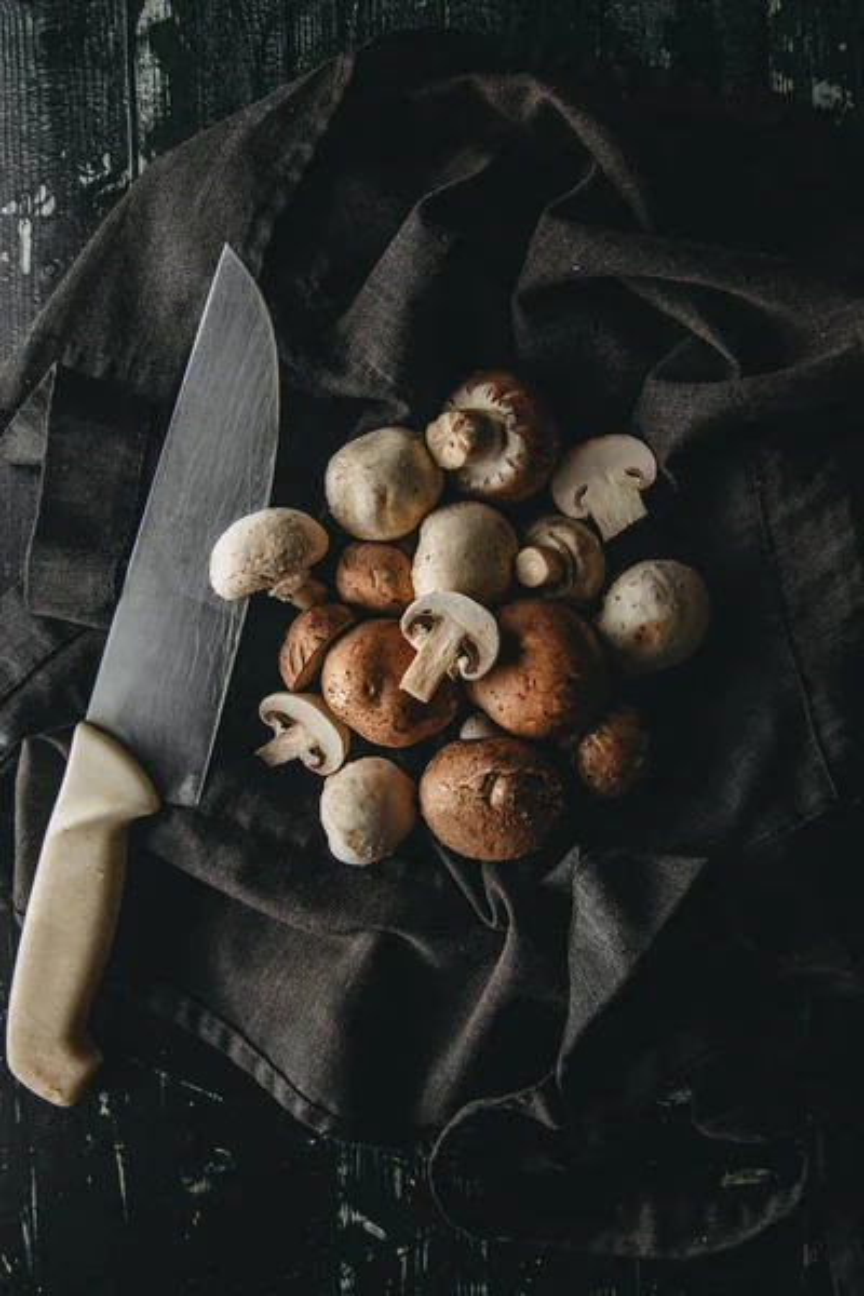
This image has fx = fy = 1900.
the sliced mushroom half at pixel [448, 642] z-depth = 69.9 centimeters.
sensor-to-mushroom stem at pixel [433, 659] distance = 70.2 centimeters.
the mushroom cap at pixel [491, 798] camera depth = 70.2 centimeters.
the mushroom cap at pixel [491, 798] / the mushroom stem at pixel [433, 659] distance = 5.5 centimeters.
the pile of mushrooms at pixel [465, 627] observed depth = 69.8 centimeters.
the spot at pixel [746, 960] depth from viewpoint = 71.9 centimeters.
camera range to the spot at pixel [433, 700] = 71.7 centimeters.
